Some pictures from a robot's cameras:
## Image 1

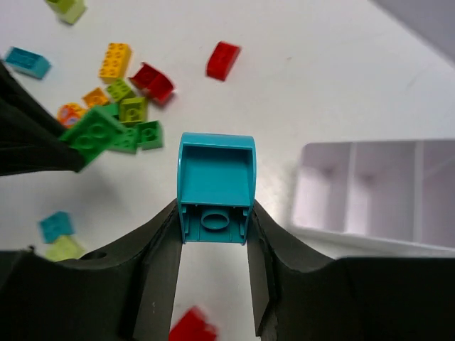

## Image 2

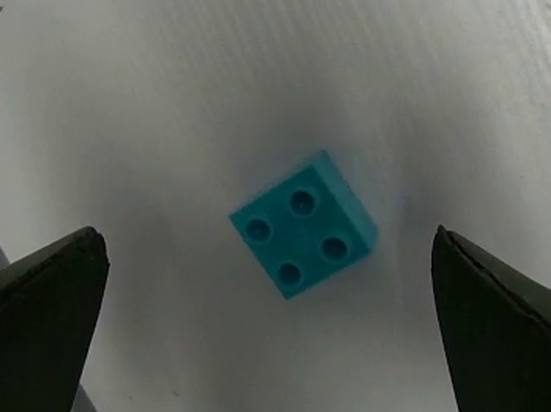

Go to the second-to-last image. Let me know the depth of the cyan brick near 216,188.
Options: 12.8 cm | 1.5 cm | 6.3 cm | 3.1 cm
12.8 cm
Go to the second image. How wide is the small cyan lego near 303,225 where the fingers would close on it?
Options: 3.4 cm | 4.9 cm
3.4 cm
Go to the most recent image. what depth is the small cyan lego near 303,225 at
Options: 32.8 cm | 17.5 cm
17.5 cm
